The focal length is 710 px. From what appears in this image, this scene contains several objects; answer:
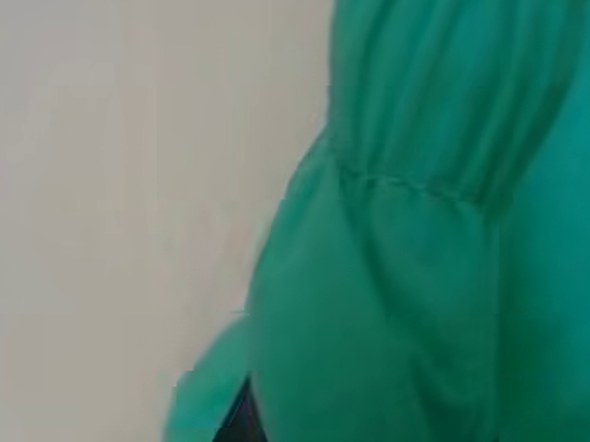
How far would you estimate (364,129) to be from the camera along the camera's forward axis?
65 millimetres

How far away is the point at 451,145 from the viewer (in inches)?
2.56

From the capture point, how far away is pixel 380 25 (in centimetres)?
6.6

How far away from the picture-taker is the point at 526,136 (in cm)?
6.7

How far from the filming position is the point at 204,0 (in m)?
0.33

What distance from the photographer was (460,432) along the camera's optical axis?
0.06 meters

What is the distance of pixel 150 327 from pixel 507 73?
0.24 metres

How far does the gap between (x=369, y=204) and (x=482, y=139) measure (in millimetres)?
12

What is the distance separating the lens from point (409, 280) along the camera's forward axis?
62 mm

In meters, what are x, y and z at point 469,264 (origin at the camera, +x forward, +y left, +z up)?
(0.063, -0.016, -0.004)

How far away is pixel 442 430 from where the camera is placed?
6.1cm

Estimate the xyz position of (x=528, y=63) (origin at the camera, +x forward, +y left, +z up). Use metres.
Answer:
(0.065, -0.021, 0.014)

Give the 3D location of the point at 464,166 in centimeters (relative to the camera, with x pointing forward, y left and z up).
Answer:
(6.5, -1.5, 0.5)

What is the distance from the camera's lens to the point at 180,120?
1.030ft

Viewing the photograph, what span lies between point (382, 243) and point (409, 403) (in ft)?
0.05

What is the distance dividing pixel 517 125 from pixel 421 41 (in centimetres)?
1.2
